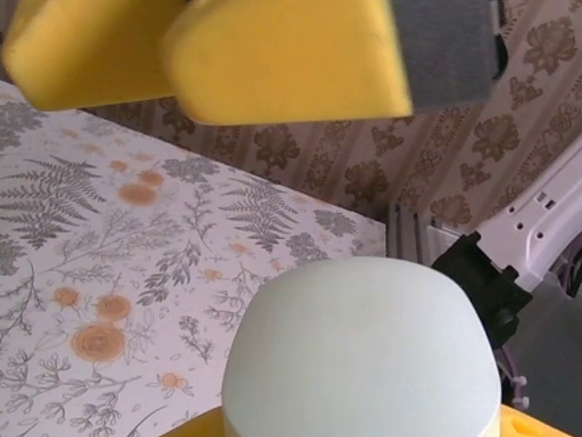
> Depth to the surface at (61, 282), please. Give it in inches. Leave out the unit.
18.5
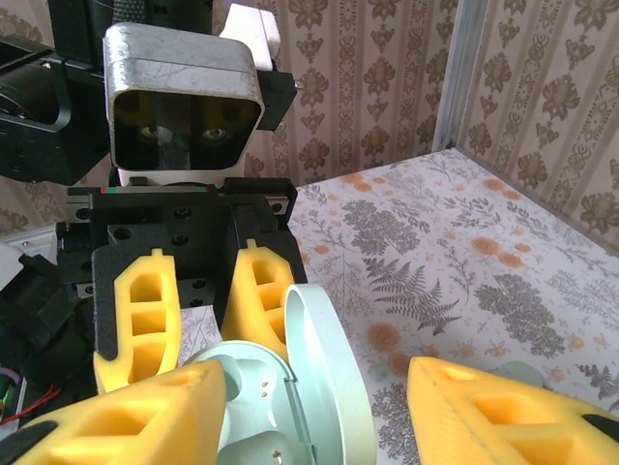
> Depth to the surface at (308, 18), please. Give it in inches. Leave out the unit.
24.6
